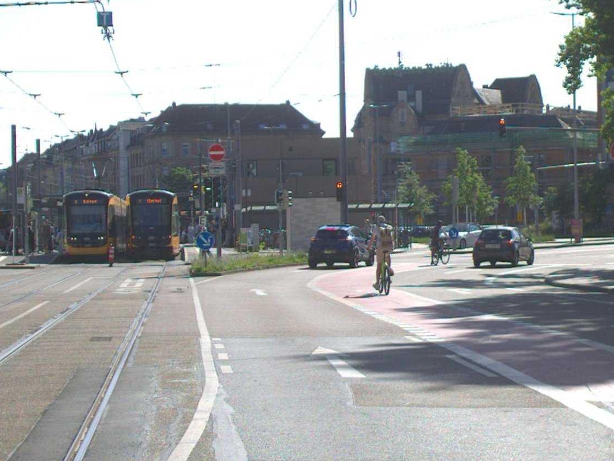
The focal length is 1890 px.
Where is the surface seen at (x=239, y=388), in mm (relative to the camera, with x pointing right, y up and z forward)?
(-629, -1467, 17632)

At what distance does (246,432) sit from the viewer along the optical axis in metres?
13.9

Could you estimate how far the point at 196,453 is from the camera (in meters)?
12.5

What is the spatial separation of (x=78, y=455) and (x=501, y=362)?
29.9 feet

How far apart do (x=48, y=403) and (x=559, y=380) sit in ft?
17.0

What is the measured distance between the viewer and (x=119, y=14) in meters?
37.8

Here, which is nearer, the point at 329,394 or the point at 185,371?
the point at 329,394

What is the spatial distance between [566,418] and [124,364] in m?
7.18

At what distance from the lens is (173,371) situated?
1961cm

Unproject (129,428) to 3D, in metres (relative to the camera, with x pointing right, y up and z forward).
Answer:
(-1.34, -1.48, 14.22)

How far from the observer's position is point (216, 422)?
48.2 feet

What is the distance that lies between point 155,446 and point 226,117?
52.9 metres

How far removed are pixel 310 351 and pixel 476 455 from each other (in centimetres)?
1016

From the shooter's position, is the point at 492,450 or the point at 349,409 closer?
the point at 492,450

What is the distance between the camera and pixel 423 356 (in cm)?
2153

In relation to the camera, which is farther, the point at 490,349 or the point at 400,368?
the point at 490,349

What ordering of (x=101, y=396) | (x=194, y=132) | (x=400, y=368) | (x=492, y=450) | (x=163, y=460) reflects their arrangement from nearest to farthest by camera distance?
(x=163, y=460) → (x=492, y=450) → (x=101, y=396) → (x=400, y=368) → (x=194, y=132)

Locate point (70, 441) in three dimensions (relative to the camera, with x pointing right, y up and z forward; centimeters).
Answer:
(-169, -150, 1349)

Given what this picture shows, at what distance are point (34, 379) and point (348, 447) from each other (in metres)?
7.22

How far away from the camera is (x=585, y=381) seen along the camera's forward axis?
1858 centimetres

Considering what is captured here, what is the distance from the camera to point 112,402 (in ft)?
54.8

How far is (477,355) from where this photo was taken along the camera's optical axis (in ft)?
71.8

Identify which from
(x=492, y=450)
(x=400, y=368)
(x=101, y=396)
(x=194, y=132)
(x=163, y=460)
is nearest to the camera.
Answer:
(x=163, y=460)
